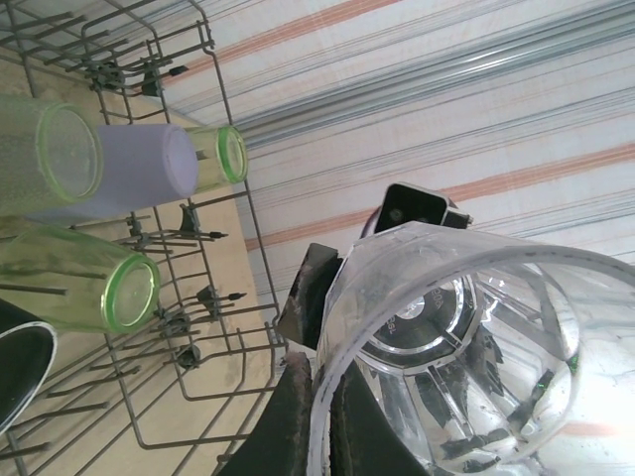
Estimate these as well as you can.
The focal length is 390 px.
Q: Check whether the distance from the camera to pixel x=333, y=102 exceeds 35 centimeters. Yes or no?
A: yes
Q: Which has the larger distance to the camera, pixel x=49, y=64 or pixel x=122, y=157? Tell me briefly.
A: Of the two, pixel x=49, y=64 and pixel x=122, y=157, the farther is pixel x=49, y=64.
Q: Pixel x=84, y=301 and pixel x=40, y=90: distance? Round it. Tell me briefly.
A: The distance separating pixel x=84, y=301 and pixel x=40, y=90 is roughly 26 centimeters.
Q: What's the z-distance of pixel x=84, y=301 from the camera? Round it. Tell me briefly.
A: The estimated depth of pixel x=84, y=301 from the camera is 29 centimeters.
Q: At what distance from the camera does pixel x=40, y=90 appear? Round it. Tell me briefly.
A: Pixel x=40, y=90 appears at a camera distance of 40 centimeters.
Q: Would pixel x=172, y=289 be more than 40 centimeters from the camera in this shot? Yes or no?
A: yes
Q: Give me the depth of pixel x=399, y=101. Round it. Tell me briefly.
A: Pixel x=399, y=101 appears at a camera distance of 82 centimeters.
